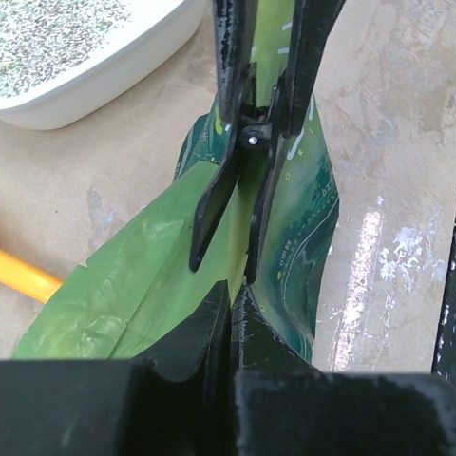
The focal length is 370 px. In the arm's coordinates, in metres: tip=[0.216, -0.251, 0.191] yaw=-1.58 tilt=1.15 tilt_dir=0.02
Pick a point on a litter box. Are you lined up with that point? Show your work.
Litter box: pixel (52, 104)
Going straight down, the gripper lands at: (233, 292)
Gap right in the picture ≈ -0.168 m
Gap up in the picture ≈ 0.173 m
Picture right, in the arm's axes = (cos(yaw), sin(yaw)) = (cos(-1.58), sin(-1.58)) = (-0.009, -1.000)
Picture up, in the arm's axes = (-sin(yaw), cos(yaw)) = (1.000, -0.009)
Move = gap right × picture right + gap up × picture up = -0.168 × (-0.009, -1.000) + 0.173 × (1.000, -0.009) = (0.175, 0.166) m
New position = tip + move = (0.216, -0.251) + (0.175, 0.166) = (0.391, -0.085) m
Length of the move = √(0.175² + 0.166²) = 0.241 m
Lined up (within 0.02 m)? 0.241 ≥ 0.02, so no
